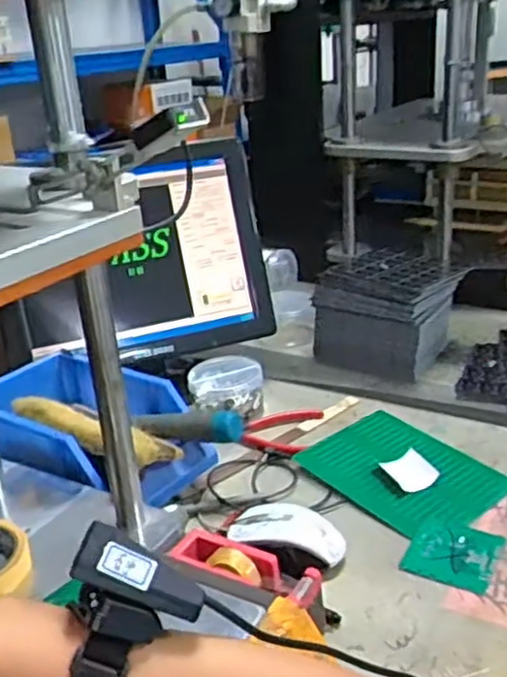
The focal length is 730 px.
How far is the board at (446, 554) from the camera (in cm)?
70.8
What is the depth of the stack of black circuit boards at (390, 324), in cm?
111.3
